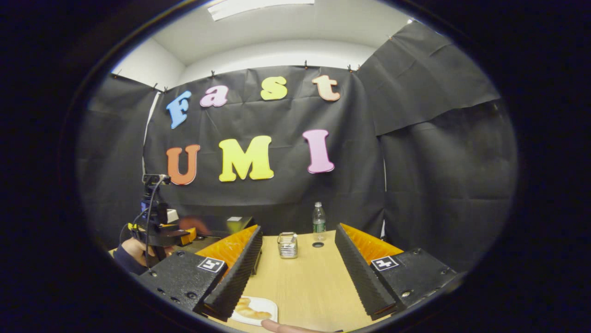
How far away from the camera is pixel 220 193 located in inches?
33.27

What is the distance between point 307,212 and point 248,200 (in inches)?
14.58

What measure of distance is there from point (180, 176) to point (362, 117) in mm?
1389

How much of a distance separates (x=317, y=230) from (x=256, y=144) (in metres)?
0.663

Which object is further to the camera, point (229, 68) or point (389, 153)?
point (229, 68)

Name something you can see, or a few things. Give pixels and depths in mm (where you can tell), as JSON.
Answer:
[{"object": "dark cap", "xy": [317, 244], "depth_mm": 604}, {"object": "white plate", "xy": [258, 307]}, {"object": "oven", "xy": [217, 229], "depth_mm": 428}, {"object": "bottle", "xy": [318, 221], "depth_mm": 659}, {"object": "small metal rack", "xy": [287, 244], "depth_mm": 512}]

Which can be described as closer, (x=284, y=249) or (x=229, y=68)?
(x=284, y=249)

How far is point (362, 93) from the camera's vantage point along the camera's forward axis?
0.961 metres

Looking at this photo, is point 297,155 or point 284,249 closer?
point 284,249

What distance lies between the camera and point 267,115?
3.058 feet

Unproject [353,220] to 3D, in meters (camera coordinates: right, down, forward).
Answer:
(0.372, 0.372, 0.869)

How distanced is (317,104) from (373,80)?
1.713ft

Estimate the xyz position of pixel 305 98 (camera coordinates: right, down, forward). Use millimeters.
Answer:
(65, -582, 958)

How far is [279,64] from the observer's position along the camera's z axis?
1.026 meters

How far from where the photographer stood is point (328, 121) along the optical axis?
0.935 m

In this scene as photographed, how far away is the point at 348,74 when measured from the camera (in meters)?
1.000

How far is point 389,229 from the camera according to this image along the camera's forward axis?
31.11 inches

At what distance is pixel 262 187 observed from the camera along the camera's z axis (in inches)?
34.52
